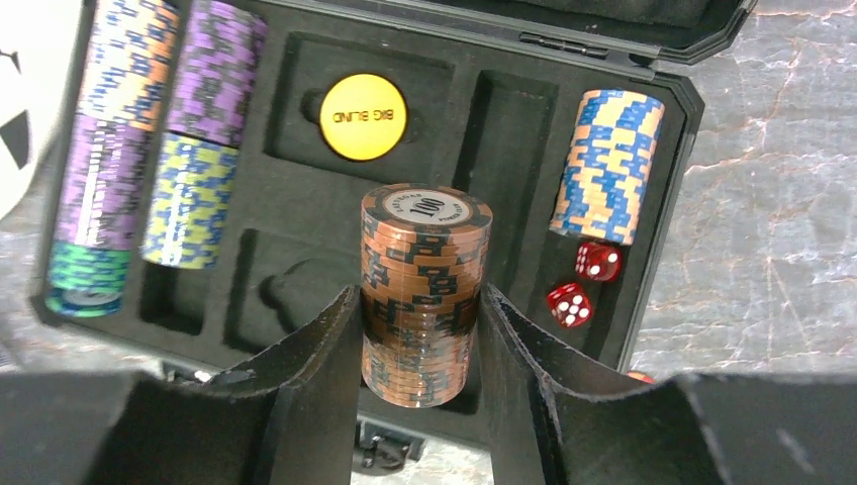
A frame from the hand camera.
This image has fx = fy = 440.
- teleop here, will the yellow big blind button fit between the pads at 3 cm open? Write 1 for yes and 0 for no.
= 0
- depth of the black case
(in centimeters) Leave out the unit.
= 21.7
